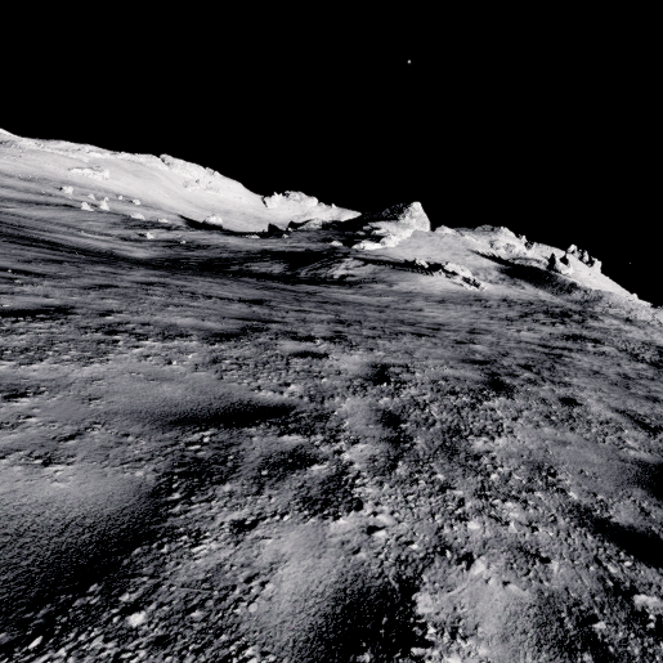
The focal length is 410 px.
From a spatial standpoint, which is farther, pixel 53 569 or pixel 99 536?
pixel 99 536

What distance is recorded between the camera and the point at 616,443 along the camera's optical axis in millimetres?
4683

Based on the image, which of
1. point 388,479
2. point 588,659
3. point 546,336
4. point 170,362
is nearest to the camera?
point 588,659

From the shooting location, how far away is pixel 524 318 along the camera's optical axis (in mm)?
22740

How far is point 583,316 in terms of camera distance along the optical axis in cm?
2908

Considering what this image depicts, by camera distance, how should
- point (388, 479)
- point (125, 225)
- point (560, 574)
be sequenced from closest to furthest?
point (560, 574)
point (388, 479)
point (125, 225)

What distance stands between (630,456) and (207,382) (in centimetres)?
450

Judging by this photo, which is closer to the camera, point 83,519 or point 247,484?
point 83,519

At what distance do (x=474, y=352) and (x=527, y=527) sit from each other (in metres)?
6.99

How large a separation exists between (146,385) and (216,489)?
1.53m

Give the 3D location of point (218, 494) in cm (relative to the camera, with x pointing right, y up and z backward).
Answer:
(-61, -89, -231)

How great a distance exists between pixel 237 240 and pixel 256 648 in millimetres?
52705

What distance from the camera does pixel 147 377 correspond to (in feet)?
12.1

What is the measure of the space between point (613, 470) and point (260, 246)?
4758 centimetres

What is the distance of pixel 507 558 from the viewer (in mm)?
2275

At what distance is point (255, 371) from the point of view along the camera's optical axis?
449 centimetres

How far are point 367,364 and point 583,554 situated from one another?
363 cm

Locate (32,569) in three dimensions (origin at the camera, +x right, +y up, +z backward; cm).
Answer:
(-112, -89, -166)

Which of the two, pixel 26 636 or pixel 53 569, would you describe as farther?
pixel 53 569

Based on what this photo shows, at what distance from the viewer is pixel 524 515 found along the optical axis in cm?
274

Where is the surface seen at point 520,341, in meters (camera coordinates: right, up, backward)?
(6.61, -0.35, -13.95)

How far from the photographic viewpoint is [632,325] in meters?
29.9

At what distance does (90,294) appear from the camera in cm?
639
